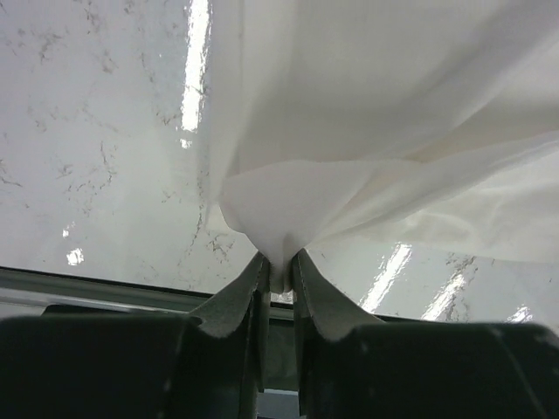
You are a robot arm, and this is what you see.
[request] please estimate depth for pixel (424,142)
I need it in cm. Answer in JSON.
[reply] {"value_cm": 20.7}
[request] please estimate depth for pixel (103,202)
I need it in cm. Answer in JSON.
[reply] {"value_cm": 23.4}
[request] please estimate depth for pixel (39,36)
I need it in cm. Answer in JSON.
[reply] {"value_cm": 17.2}
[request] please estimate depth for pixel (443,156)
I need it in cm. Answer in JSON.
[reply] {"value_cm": 21.1}
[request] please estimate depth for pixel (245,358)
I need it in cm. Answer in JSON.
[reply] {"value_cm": 6.3}
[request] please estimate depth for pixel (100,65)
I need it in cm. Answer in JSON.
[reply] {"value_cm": 18.1}
